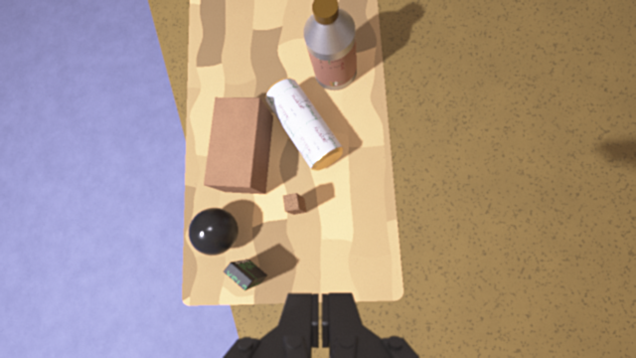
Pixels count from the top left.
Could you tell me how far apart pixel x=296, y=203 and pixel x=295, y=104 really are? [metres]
0.137

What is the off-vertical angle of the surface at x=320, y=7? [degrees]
90

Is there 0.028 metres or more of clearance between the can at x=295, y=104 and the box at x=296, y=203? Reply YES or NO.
YES

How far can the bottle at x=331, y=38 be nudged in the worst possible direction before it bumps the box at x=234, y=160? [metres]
0.087

